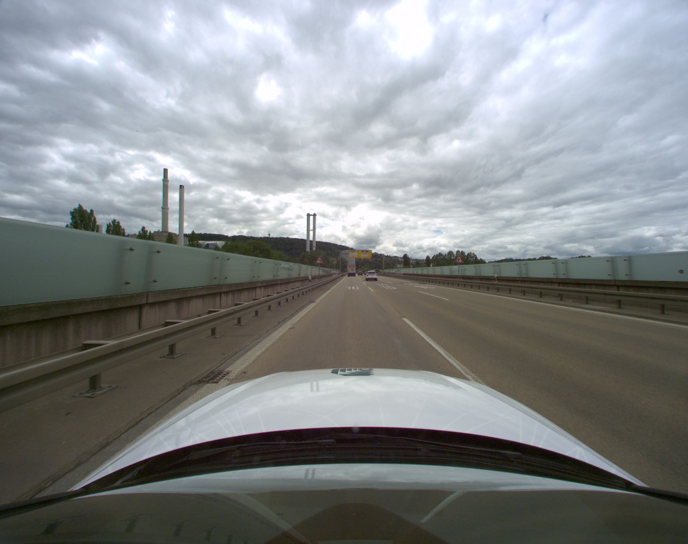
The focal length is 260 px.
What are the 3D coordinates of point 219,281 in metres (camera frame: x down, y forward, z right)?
(0.35, 8.00, -4.03)

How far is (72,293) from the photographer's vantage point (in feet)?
12.2

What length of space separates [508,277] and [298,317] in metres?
15.9

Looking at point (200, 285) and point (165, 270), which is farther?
point (200, 285)

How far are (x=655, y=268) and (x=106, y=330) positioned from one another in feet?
53.1

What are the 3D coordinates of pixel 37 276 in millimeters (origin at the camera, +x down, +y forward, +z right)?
(75, 3340, -4042)

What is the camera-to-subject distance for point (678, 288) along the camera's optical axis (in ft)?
28.8

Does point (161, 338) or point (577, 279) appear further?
point (577, 279)

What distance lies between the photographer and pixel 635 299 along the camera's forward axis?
8890 mm

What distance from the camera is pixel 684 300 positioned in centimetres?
763

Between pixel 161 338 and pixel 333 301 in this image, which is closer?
pixel 161 338

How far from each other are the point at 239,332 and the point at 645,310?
13.3 m

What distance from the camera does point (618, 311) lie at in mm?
8961

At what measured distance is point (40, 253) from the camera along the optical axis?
3.32 m

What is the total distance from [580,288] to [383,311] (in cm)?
1028

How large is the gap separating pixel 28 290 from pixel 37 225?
0.80 metres

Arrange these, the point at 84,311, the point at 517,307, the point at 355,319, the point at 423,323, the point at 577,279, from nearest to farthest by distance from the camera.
the point at 84,311 → the point at 423,323 → the point at 355,319 → the point at 517,307 → the point at 577,279

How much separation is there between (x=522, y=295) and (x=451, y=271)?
14.4m

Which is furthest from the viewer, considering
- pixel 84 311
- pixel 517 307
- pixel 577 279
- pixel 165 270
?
pixel 577 279

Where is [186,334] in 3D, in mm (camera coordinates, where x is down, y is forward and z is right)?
(1040, 4270, -2699)

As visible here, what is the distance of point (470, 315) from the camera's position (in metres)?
8.76

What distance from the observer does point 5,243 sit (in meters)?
2.98

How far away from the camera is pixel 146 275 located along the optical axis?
16.5 feet
